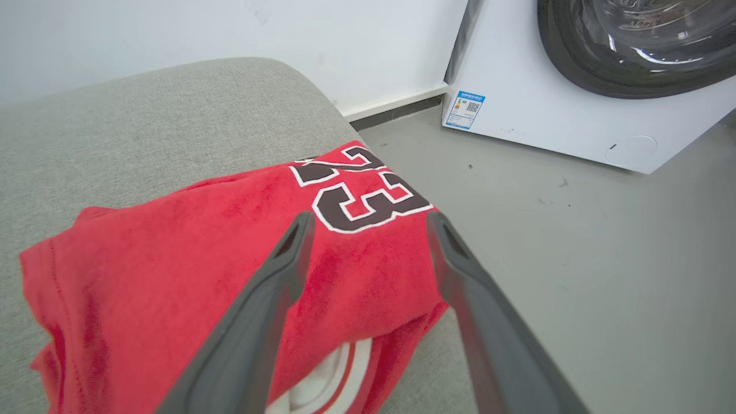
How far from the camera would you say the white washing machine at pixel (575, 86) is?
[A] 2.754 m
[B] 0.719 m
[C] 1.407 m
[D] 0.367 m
[B]
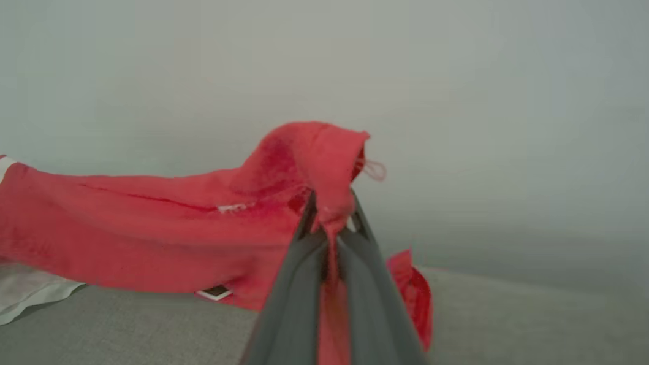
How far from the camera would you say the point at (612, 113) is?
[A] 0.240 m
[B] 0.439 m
[A]
